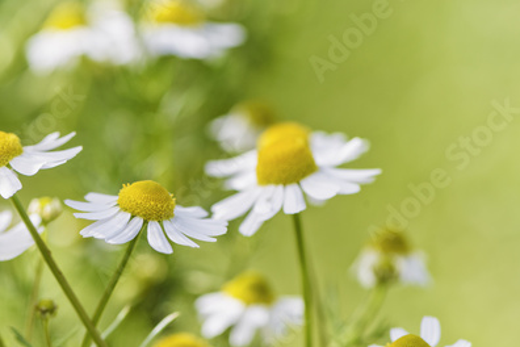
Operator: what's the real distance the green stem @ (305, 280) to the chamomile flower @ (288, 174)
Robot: 1.9 centimeters
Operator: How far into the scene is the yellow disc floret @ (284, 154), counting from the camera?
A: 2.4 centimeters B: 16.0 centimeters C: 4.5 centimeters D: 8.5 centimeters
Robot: B
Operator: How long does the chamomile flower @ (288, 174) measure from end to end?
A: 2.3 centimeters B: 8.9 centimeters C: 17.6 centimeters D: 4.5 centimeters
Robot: A
